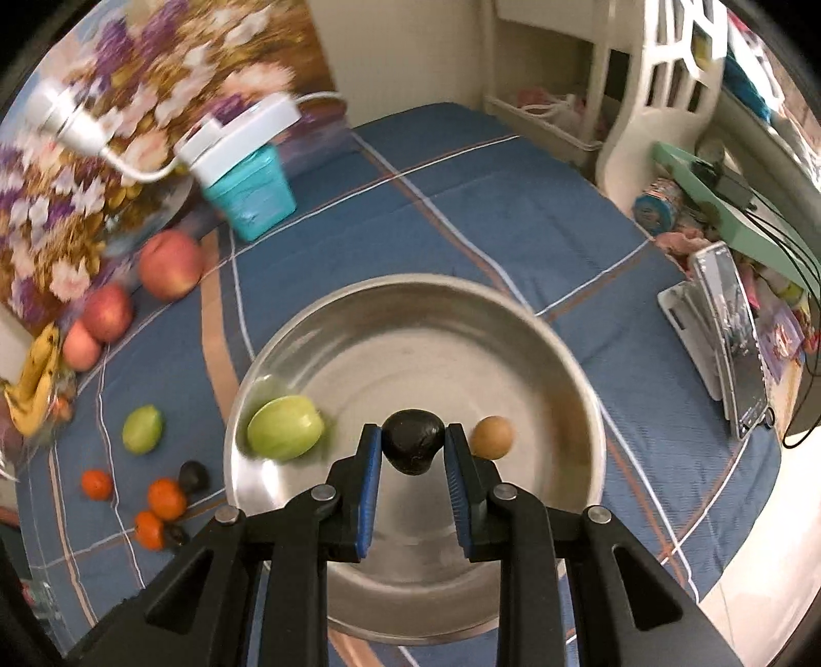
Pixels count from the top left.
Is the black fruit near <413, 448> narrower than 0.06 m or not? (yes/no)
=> yes
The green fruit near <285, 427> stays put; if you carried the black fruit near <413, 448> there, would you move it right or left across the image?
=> left
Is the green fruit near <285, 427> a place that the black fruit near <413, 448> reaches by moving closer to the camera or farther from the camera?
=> farther
